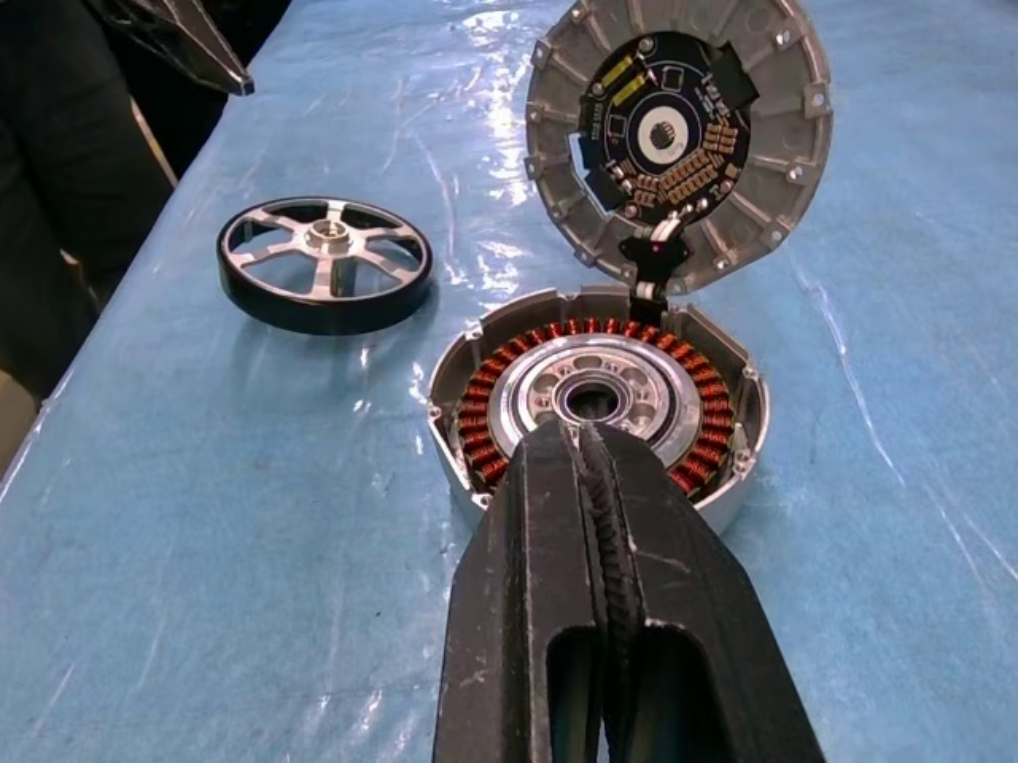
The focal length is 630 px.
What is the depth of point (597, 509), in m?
0.075
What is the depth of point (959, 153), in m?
0.300
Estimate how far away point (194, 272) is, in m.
0.297
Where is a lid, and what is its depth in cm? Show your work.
Pixel: (679, 115)
Edge pixels: (528, 148), (827, 148)
Span in the image = 827 − 528 = 299 px
True span ≈ 8.6 cm
Distance from the camera = focal length × true span ÷ span in the image = 630 × 8.6 ÷ 299 = 18.1 cm
